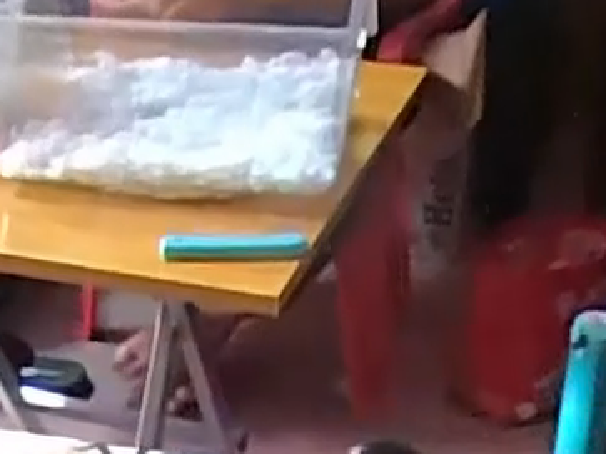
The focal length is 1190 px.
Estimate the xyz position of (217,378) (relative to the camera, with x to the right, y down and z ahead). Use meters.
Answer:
(-0.111, 0.197, 1.543)

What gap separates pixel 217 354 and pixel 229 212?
0.712 metres

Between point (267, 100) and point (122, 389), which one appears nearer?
point (267, 100)

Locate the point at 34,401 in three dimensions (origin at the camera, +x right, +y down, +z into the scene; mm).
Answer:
(-321, 209, 1395)

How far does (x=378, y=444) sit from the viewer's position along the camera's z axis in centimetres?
148.8

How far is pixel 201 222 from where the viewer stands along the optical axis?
2.856ft

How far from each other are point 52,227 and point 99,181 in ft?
0.178

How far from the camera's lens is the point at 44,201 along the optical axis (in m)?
0.880

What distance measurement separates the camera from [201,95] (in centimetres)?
105.1

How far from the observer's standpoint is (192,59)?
1.090 meters

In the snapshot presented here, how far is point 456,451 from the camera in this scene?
153.1cm

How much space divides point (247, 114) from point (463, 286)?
24.06 inches

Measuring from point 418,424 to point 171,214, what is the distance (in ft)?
2.609

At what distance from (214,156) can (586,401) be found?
2.215ft

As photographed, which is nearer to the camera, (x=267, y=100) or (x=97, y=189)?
(x=97, y=189)

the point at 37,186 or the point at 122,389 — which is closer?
the point at 37,186

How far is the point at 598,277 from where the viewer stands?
5.149 ft

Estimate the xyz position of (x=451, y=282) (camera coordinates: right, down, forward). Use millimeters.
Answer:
(189, 72, 1549)

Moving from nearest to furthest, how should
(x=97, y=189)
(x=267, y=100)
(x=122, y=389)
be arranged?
(x=97, y=189) → (x=267, y=100) → (x=122, y=389)

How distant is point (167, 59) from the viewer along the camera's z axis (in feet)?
3.598

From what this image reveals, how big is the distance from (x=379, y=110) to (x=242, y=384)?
0.548m

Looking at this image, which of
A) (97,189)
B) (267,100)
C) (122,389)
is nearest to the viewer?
(97,189)

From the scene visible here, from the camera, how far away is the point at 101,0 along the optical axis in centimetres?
136.4
